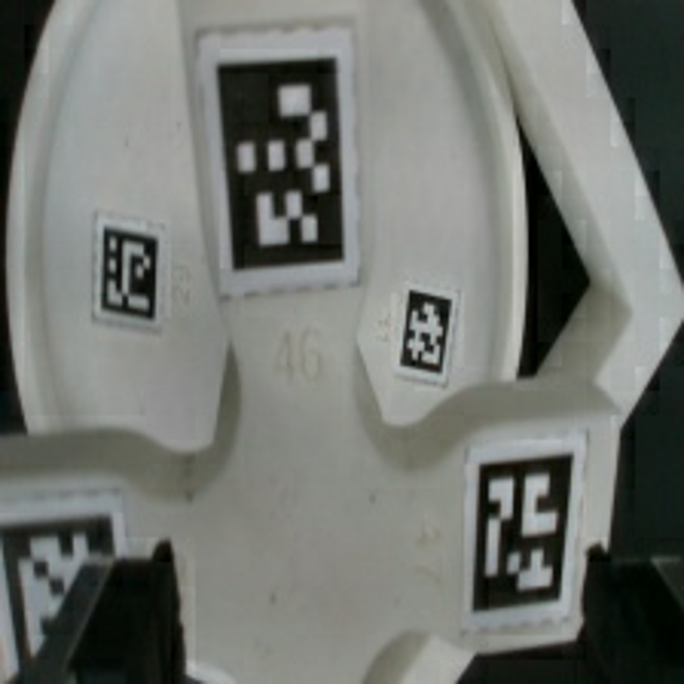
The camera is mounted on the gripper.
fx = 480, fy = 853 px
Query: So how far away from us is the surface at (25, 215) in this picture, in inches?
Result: Approximately 6.8 in
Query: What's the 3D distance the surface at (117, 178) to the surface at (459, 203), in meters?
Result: Approximately 0.139 m
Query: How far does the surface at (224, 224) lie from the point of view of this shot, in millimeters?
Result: Approximately 83 mm
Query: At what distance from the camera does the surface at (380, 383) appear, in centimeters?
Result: Approximately 21.9 cm
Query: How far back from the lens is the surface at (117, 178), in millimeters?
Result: Approximately 187 mm
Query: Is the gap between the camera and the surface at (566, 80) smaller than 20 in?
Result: Yes
